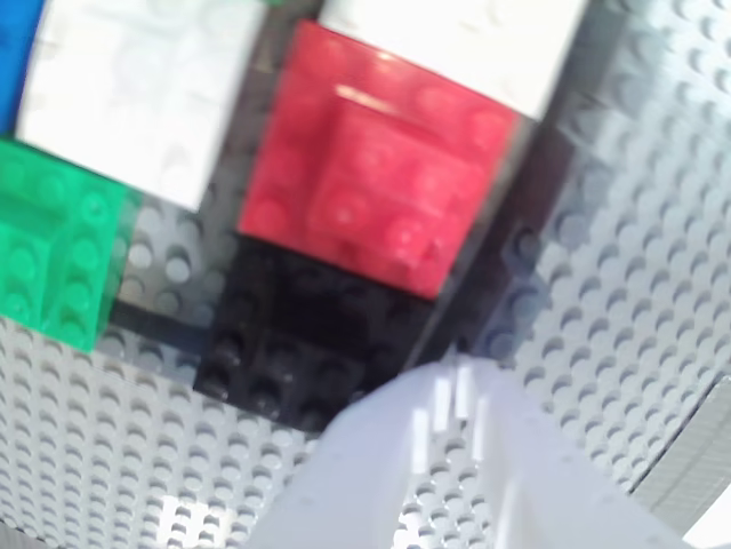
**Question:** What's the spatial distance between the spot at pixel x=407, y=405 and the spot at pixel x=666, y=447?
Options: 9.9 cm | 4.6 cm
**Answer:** 9.9 cm

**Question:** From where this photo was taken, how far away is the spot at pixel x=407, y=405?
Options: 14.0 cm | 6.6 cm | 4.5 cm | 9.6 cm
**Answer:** 9.6 cm

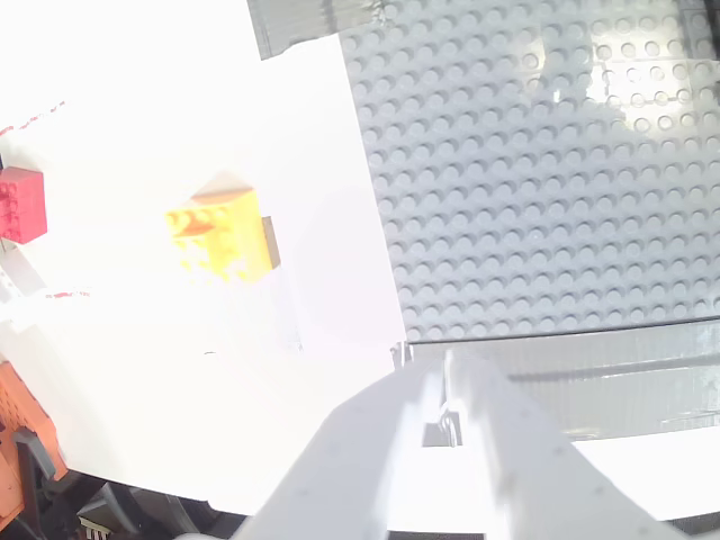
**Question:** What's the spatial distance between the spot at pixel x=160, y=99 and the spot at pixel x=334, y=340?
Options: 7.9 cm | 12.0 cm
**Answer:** 12.0 cm

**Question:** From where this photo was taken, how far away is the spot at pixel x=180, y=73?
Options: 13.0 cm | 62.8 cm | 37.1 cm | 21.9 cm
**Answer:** 21.9 cm

